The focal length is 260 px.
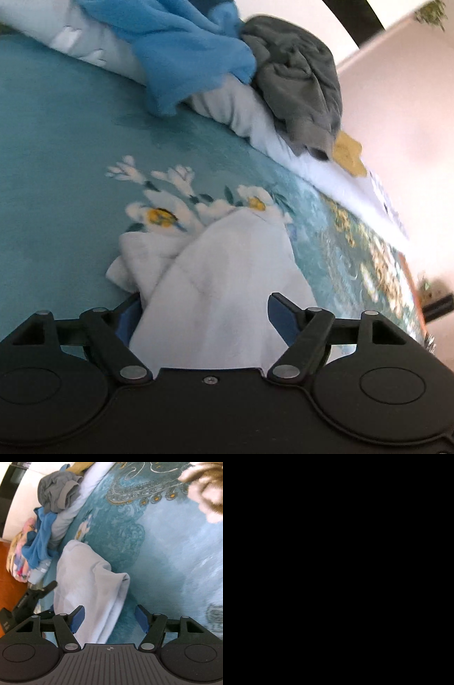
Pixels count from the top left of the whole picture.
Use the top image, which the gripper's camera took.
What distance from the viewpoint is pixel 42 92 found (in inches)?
6.35

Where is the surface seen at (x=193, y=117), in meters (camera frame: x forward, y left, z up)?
(0.304, 0.040, 0.137)

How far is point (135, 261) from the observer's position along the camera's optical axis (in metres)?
0.14

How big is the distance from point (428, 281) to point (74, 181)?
2360mm

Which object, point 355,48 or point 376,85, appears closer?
point 355,48

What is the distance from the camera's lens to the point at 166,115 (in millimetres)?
254

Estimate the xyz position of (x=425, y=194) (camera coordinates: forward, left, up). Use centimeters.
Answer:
(182.7, -178.3, 29.8)

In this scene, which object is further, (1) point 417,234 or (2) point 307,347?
(1) point 417,234

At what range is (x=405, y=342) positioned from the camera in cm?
6.6

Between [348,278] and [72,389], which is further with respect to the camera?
[348,278]

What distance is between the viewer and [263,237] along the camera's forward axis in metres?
0.20

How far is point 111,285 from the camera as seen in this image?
0.14 metres

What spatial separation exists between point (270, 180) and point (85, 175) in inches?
10.00

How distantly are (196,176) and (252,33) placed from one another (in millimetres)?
293

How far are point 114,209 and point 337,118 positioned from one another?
366 mm

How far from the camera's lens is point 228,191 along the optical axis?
0.28 metres

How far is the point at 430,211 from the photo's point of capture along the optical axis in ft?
5.78
